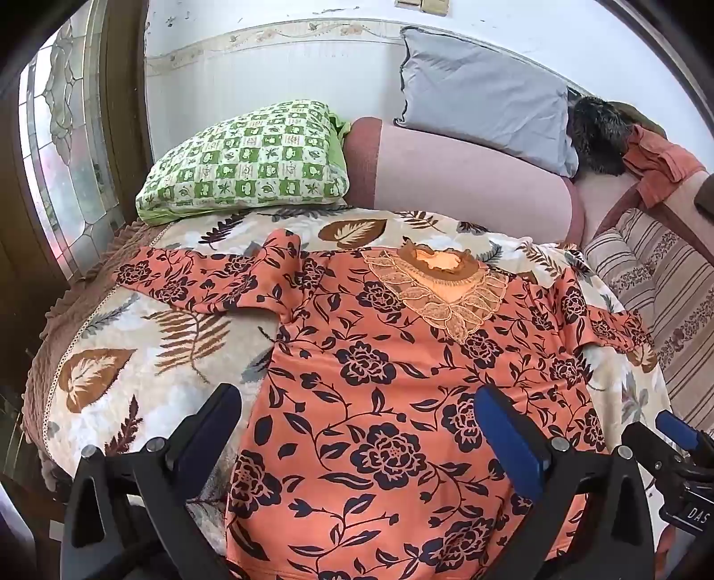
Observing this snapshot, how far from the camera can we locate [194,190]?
0.473 metres

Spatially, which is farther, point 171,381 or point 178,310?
point 178,310

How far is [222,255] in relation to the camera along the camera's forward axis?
0.445m

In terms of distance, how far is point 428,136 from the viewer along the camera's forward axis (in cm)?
64.1

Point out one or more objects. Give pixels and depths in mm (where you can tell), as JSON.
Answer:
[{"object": "green checked pillow", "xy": [250, 161], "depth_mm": 492}, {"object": "pink bolster", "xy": [469, 188], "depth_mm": 630}, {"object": "leaf-patterned blanket", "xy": [134, 357], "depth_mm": 265}, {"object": "grey pillow", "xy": [482, 98], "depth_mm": 560}, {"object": "window", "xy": [58, 156]}]

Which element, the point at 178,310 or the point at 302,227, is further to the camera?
the point at 302,227

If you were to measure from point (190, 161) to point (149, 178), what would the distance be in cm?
12.8

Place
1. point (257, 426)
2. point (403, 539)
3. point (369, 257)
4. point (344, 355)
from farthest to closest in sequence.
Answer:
1. point (369, 257)
2. point (344, 355)
3. point (257, 426)
4. point (403, 539)

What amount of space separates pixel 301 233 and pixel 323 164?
16.2 cm

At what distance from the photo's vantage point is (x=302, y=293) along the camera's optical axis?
1.276 feet

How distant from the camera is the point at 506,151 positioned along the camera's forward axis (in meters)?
0.632

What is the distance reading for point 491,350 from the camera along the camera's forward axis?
0.344 m

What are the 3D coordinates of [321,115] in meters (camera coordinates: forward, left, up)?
(0.605, 0.092, 0.508)

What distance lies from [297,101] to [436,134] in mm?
412

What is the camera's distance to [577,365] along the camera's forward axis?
32.7 cm

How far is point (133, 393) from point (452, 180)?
0.774 m

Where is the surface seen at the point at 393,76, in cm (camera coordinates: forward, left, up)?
(64.6, -12.0, 73.3)

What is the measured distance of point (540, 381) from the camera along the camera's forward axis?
0.306 m
